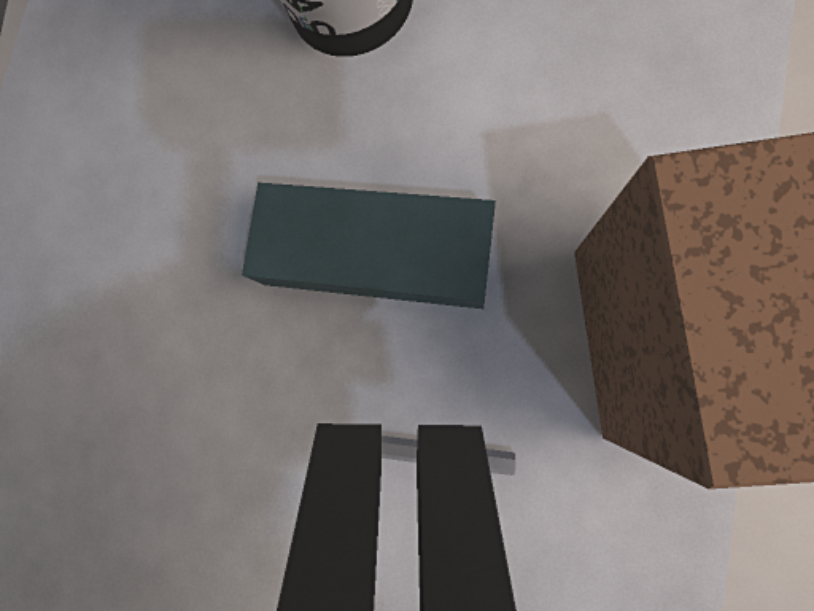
> The box at (708, 312) is to the right of the end effector, true?
yes
> What move in the plane perpendicular to the gripper's axis makes the tool tip face the spot at pixel (460, 29) head-on? [cm] Round it.
Roughly 3 cm right and 7 cm up.
> how far is the block at (371, 244) in front of gripper along the direction its pointing
[cm] Round it.
Close to 10 cm.
> how far left or right do the fingers have to go to be in line with the spot at pixel (26, 315)
[cm] Round it.
My estimate is 17 cm left.
> Quick one: in the hand's frame, is the box at (708, 312) up or down from the tool line, and how far? [cm] Round it.
Target offset 2 cm up.
